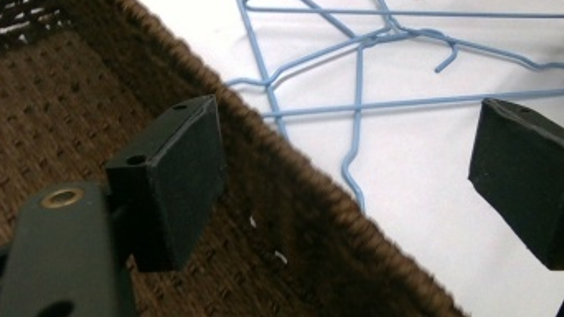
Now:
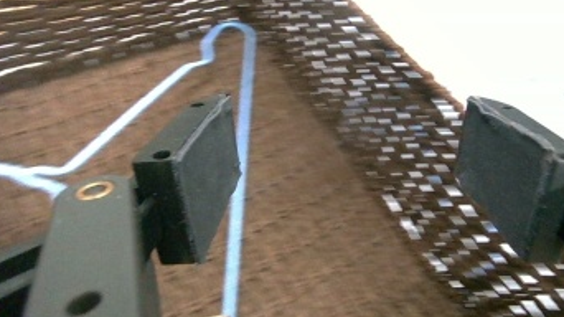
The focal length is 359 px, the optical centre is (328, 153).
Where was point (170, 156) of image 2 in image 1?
on the gripper
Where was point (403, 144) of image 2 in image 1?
hidden
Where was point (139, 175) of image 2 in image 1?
on the gripper
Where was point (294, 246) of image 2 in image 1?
hidden
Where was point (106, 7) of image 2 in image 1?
out of view
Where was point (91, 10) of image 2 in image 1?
out of view
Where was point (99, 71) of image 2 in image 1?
out of view
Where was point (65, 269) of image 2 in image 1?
on the gripper
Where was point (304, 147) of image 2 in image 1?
hidden
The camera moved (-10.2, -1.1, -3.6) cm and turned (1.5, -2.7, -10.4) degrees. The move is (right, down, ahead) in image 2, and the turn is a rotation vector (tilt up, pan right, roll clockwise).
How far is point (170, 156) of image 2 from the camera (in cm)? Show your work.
In image 1: it moves with the camera, so can't triangulate
Depth ≈ 7.8 cm
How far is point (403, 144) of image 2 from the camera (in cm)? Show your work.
In image 1: hidden, so can't triangulate
Depth ≈ 22.8 cm
